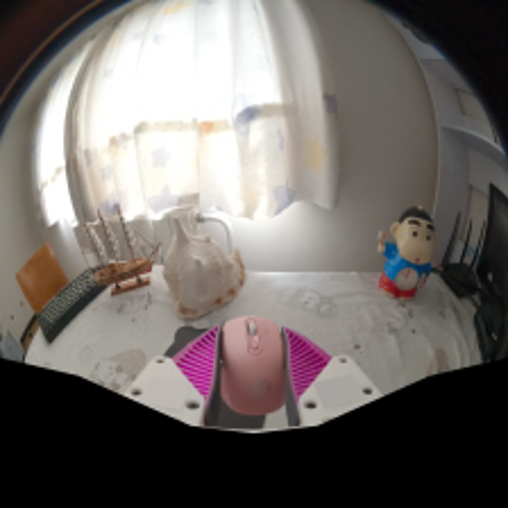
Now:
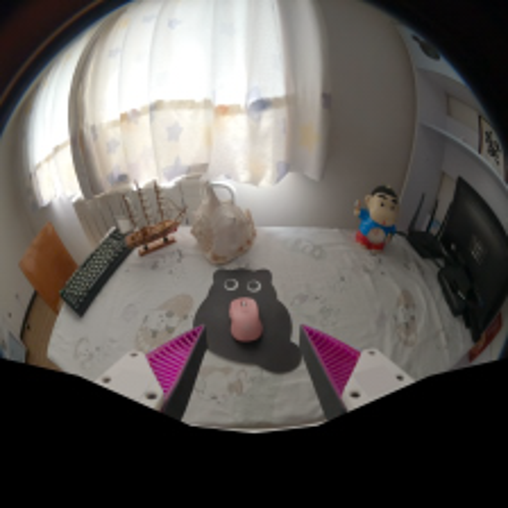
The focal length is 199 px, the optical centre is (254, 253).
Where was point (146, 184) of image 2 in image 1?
[135, 216]
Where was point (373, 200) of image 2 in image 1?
[401, 229]
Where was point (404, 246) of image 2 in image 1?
[439, 286]
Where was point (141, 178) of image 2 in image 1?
[129, 208]
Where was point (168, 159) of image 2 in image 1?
[155, 188]
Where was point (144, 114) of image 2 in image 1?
[131, 138]
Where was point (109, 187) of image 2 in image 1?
[103, 215]
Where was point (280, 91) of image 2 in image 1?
[271, 98]
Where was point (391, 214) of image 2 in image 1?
[426, 246]
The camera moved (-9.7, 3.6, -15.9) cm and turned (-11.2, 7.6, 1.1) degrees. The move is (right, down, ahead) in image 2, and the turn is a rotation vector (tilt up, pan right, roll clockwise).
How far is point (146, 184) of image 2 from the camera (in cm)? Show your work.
Match in image 1: (135, 216)
Lens distortion: too large to triangulate
Estimated depth ≈ 74.4 cm
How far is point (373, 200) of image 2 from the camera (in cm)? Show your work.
Match in image 1: (401, 229)
Lens distortion: too large to triangulate
Estimated depth ≈ 52.7 cm
